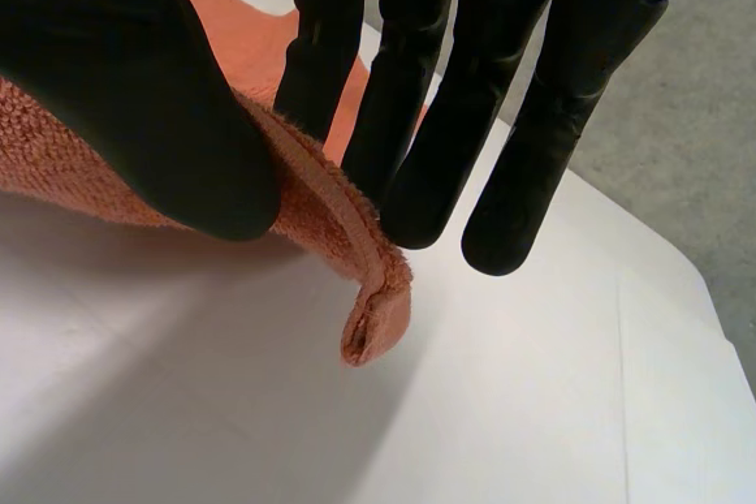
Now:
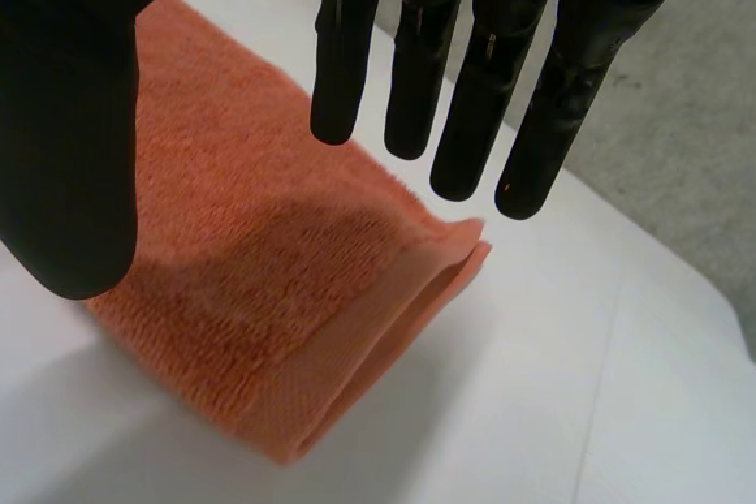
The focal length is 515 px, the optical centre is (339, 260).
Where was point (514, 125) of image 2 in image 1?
hidden
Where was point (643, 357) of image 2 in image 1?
[649, 371]
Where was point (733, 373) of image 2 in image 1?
[716, 359]
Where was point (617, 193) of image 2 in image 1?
[594, 171]
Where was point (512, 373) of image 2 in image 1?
[557, 435]
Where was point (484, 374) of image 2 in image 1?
[537, 446]
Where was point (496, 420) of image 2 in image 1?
[557, 496]
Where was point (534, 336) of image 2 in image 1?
[565, 384]
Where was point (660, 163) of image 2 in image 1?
[634, 142]
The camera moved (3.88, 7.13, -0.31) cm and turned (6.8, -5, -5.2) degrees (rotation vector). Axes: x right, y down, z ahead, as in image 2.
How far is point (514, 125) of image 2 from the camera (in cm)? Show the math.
Match in image 1: hidden, so can't triangulate
Estimated depth ~ 60.7 cm
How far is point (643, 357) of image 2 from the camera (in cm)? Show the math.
Match in image 1: (649, 371)
Lens distortion: small
Without the rotation = (649, 371) rotated by (-6.8, 5, 5.2) degrees = (712, 479)
Disparity in y = 479 - 357 = 122 px
Pixels from centre = 479 - 260 = 219 px
Depth = (focal length * move down - pixels from centre * move ahead) / disparity = (515 * 7.13 - 219 * (-0.31)) / 122 = (3671.95 - (-67.89)) / 122 = 3739.84 / 122 = 30.7 cm
